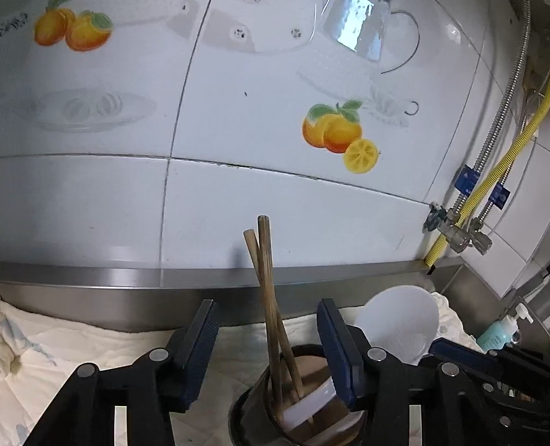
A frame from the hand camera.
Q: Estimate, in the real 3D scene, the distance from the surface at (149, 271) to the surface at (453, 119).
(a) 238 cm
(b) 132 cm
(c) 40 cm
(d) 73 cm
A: c
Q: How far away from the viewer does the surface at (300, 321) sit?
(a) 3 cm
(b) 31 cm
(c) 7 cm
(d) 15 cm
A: b
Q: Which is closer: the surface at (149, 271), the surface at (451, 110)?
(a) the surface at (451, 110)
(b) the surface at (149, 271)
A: b
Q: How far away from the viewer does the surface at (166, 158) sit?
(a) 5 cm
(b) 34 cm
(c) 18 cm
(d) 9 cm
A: c
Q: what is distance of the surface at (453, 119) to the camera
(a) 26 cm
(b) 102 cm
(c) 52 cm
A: a
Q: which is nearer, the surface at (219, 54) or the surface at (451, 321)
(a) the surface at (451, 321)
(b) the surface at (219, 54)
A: b
